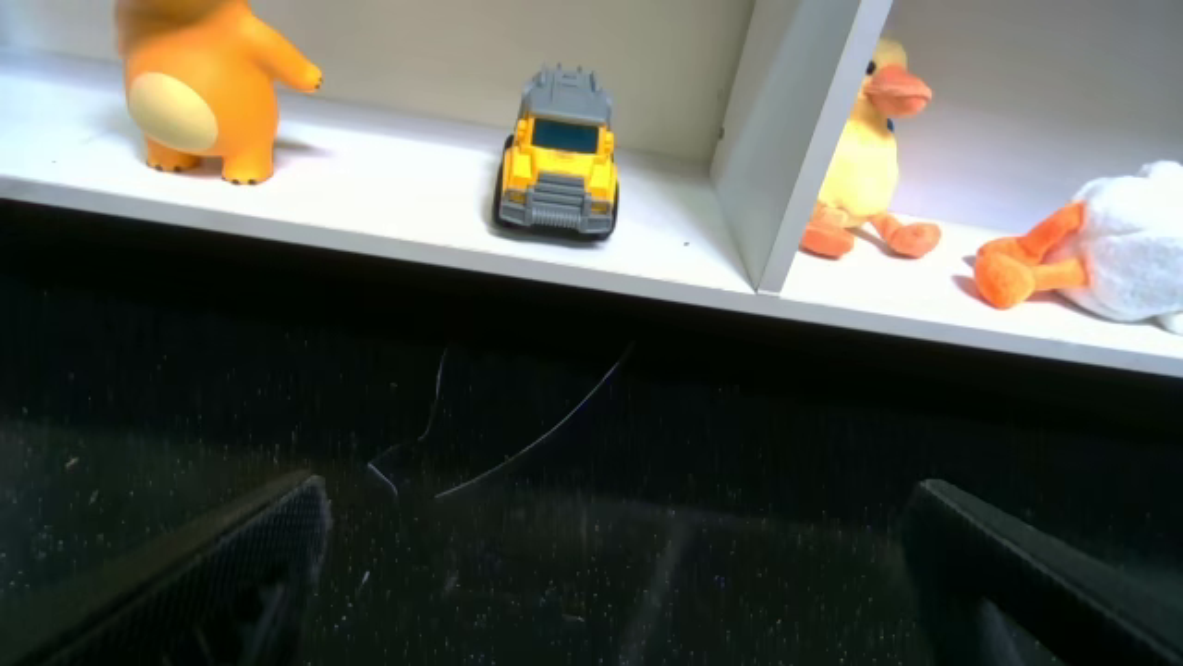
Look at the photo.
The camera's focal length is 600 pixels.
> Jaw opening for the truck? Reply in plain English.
Something like 0.059 meters.
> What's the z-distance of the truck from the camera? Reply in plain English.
0.308 meters, roughly.
